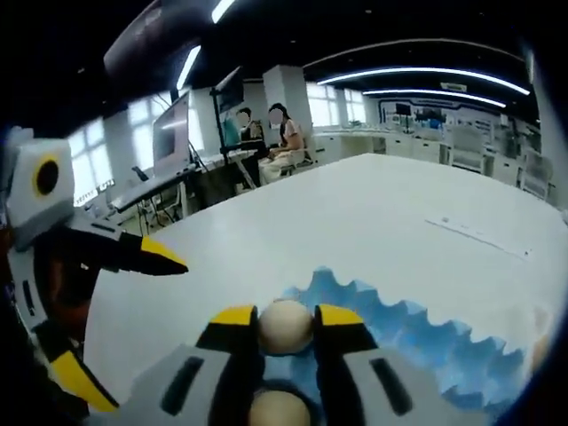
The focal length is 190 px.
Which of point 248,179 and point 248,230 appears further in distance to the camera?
point 248,179

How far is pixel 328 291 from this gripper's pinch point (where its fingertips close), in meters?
0.044

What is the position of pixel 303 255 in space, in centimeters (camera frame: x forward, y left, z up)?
(24.6, -2.2, -4.7)

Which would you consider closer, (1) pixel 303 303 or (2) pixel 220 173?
(1) pixel 303 303

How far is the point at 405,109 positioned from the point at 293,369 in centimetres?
577.5

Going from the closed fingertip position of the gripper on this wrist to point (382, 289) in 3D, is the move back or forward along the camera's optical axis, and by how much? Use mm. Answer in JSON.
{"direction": "forward", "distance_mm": 40}

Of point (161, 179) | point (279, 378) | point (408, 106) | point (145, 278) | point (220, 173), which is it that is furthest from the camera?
point (408, 106)

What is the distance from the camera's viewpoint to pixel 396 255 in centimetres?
20.9

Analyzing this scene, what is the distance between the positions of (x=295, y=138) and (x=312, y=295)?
2.091 meters

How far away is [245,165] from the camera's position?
80.58 inches

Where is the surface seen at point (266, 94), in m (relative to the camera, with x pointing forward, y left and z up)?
(3.685, 0.466, 2.974)

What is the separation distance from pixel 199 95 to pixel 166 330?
4770 mm

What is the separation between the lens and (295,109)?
3618mm

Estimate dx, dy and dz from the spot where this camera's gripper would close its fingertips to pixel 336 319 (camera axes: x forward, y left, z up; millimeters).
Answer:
(-45, -14, 4)

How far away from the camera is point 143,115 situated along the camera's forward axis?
264.5 cm

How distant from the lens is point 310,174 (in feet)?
2.017

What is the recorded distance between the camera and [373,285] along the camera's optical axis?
177mm

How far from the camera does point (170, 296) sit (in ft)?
0.651

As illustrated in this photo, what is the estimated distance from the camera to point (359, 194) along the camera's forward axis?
0.400 metres

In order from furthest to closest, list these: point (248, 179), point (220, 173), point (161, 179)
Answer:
1. point (248, 179)
2. point (220, 173)
3. point (161, 179)

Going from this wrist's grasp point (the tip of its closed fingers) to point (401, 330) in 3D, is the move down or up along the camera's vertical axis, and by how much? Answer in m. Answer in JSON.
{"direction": "down", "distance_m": 0.028}

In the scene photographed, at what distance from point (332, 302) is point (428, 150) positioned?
2419 millimetres

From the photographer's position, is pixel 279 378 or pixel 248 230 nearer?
pixel 279 378

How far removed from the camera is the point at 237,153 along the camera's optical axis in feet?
6.266

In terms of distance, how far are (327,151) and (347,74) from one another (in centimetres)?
298.7

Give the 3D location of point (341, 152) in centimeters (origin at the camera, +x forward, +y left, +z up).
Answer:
(278.1, -88.6, 109.2)

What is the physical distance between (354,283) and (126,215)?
13.824 ft
